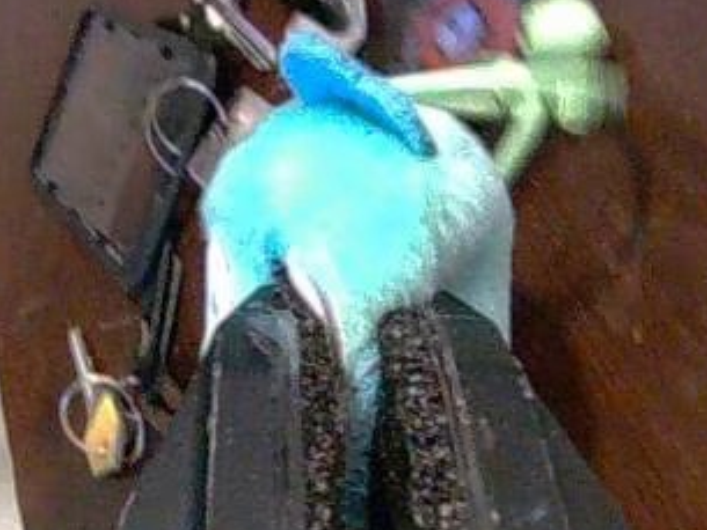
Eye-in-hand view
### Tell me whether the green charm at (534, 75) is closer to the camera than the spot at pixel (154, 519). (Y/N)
N.

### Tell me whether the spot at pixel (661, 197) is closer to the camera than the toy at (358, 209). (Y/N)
N.

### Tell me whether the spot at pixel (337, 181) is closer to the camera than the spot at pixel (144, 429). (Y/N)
Y.

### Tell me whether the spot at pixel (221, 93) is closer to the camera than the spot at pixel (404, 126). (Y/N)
N.

